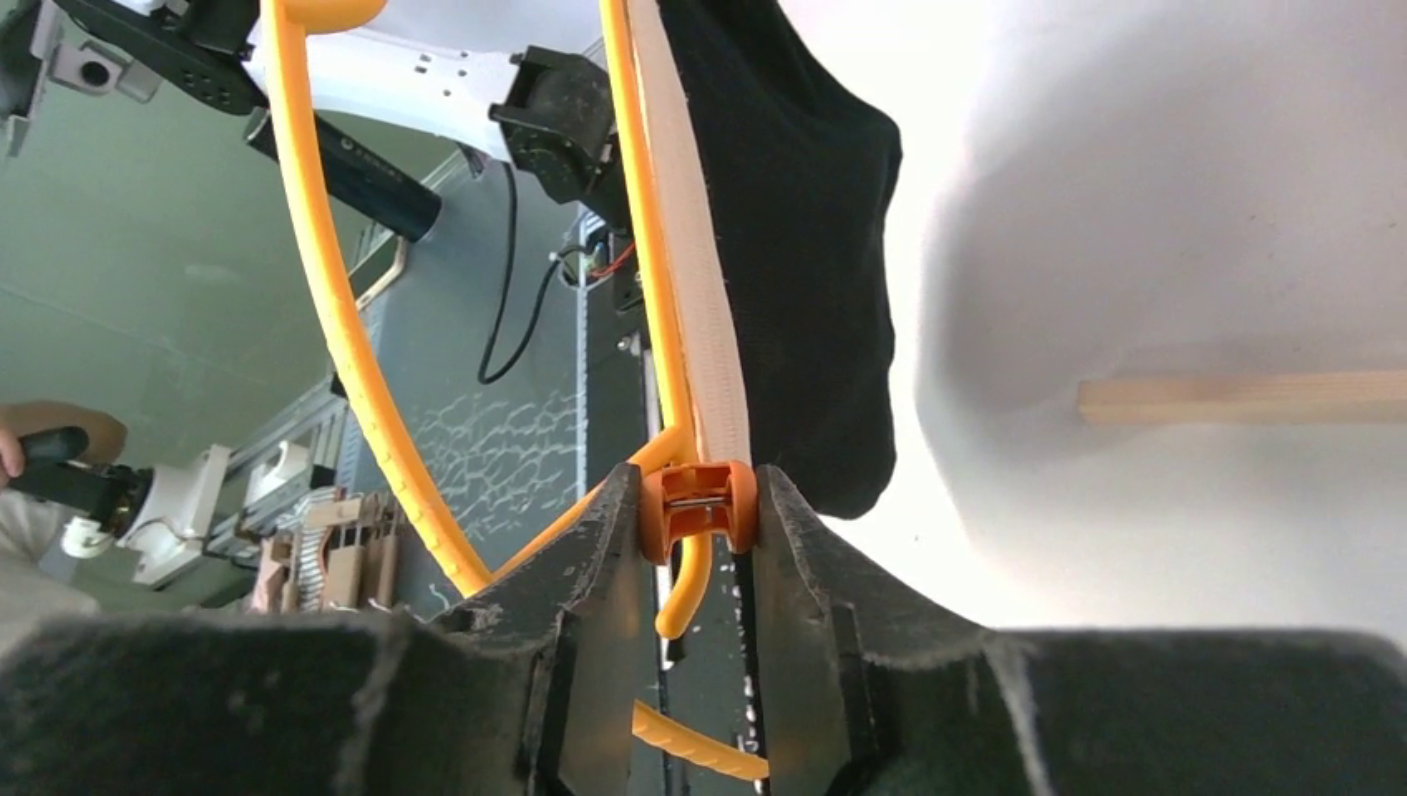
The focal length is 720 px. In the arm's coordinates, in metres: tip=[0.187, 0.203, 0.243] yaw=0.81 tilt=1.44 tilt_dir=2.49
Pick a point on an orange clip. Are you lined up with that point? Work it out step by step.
Orange clip: at (699, 503)
Where the gripper would land if lowered straight down: (1039, 639)
Offset right in the image ≈ 0.007 m (as if seen from straight overhead; perspective puts the point's pixel left of the landing spot)
Offset up in the image ≈ -0.010 m (as if seen from straight overhead; perspective puts the point's pixel above the landing spot)
Image right, in the arm's axes = (cos(yaw), sin(yaw)) = (cos(0.81), sin(0.81)) = (0.689, 0.724)
Image up, in the arm's axes = (-sin(yaw), cos(yaw)) = (-0.724, 0.689)
Move = offset right · image right + offset up · image up = 0.007 · (0.689, 0.724) + (-0.010) · (-0.724, 0.689) = (0.012, -0.002) m
Goal = tip + move = (0.187, 0.203) + (0.012, -0.002) = (0.199, 0.201) m
Length of the move = √(0.012² + (-0.002)²) = 0.012 m
Lined up (within 0.02 m)? 0.012 < 0.02, so yes
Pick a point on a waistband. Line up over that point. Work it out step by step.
Waistband: at (705, 365)
Where the gripper would land if lowered straight down: (1039, 639)
Offset right in the image ≈ -0.002 m
Offset up in the image ≈ 0.030 m
Image right, in the arm's axes = (cos(yaw), sin(yaw)) = (cos(0.81), sin(0.81)) = (0.689, 0.724)
Image up, in the arm's axes = (-sin(yaw), cos(yaw)) = (-0.724, 0.689)
Move = offset right · image right + offset up · image up = -0.002 · (0.689, 0.724) + 0.030 · (-0.724, 0.689) = (-0.023, 0.019) m
Goal = tip + move = (0.187, 0.203) + (-0.023, 0.019) = (0.164, 0.222) m
Length of the move = √((-0.023)² + 0.019²) = 0.030 m
Lined up to begin with (within 0.02 m)? 0.030 ≥ 0.02, so no
